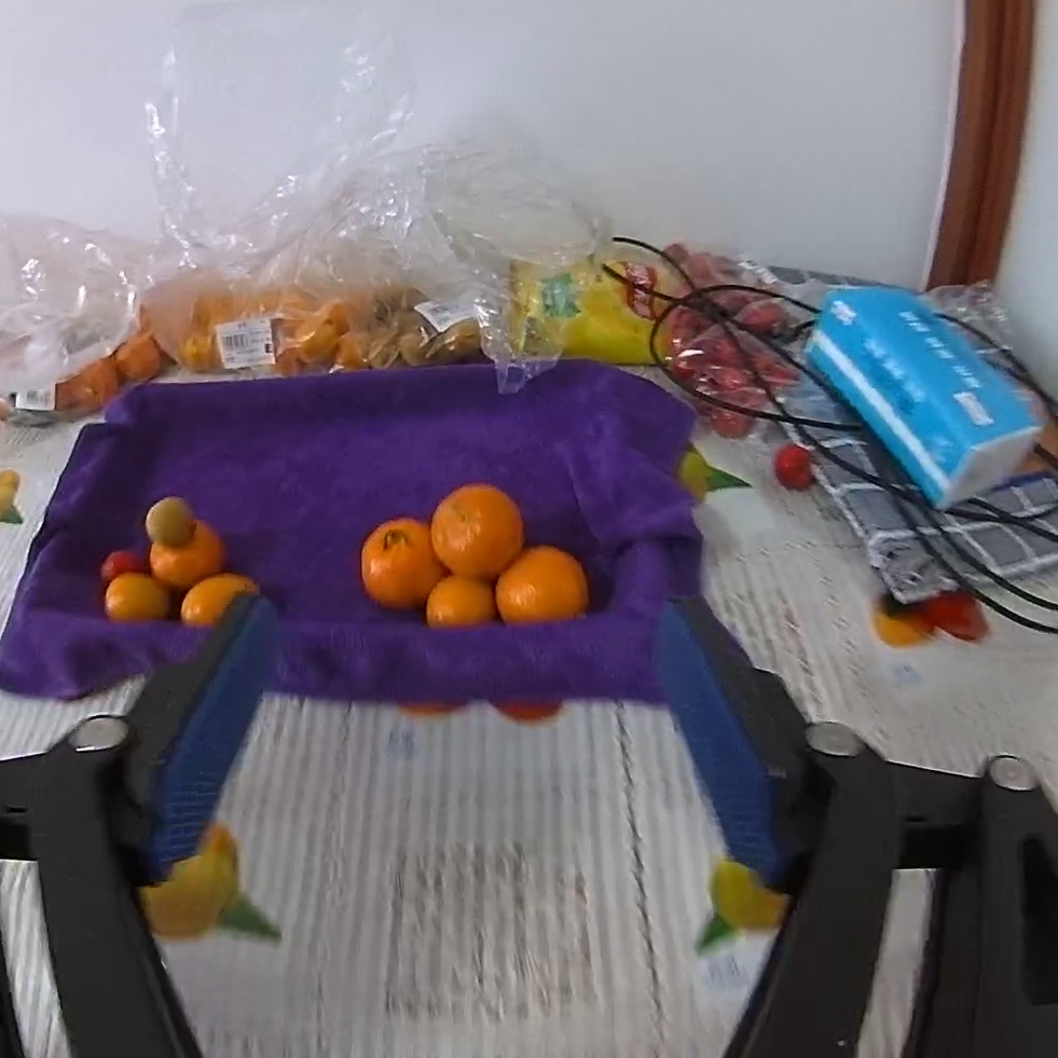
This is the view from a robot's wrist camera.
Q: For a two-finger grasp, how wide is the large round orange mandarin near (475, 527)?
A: approximately 4.3 cm
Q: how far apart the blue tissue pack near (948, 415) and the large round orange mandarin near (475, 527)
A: approximately 27.8 cm
